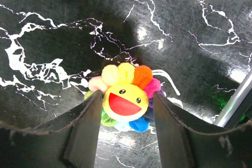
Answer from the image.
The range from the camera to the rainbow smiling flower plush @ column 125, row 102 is 133 mm.
